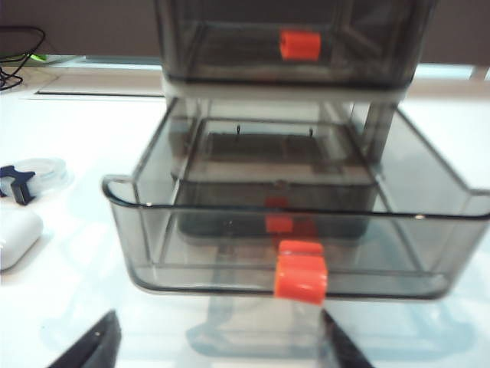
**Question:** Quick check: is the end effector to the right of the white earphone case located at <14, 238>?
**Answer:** Yes

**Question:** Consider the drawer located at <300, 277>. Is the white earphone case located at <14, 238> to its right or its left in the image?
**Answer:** Left

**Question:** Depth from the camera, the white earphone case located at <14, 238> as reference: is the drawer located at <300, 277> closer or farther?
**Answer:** Closer

